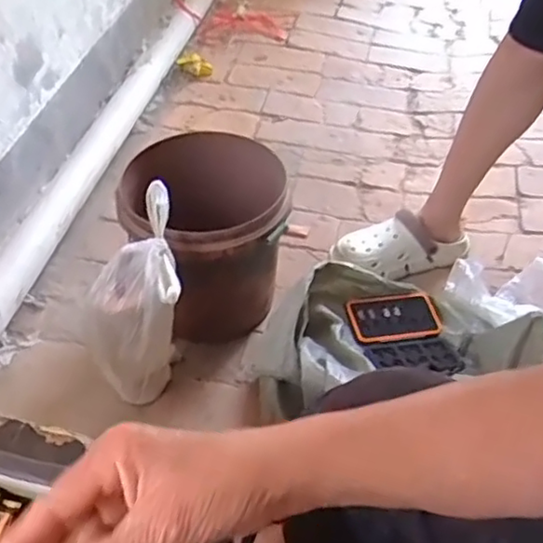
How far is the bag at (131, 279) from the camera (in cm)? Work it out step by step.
Edge pixels: (153, 180), (134, 404)
True span: about 32.4 cm
Apparent span = sqrt((153 - 134)^2 + (404 - 180)^2) = 225 px
Focal length: about 650 px
Distance from the camera = focal length * true span / apparent span = 650 * 32.4 / 225 = 93.6 cm
